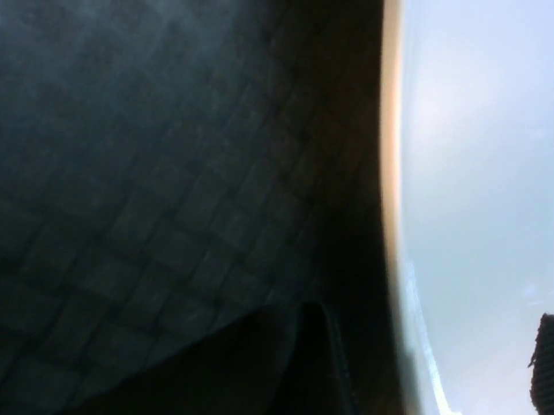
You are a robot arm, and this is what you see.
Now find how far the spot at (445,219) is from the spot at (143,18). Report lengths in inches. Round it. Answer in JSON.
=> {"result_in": 4}
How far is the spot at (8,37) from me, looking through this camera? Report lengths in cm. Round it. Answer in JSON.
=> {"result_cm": 7}
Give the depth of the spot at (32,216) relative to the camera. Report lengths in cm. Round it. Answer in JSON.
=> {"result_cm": 7}
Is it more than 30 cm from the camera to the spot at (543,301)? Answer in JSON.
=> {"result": false}
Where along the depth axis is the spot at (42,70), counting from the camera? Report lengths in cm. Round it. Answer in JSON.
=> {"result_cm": 7}
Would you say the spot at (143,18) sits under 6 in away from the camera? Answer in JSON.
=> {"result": true}
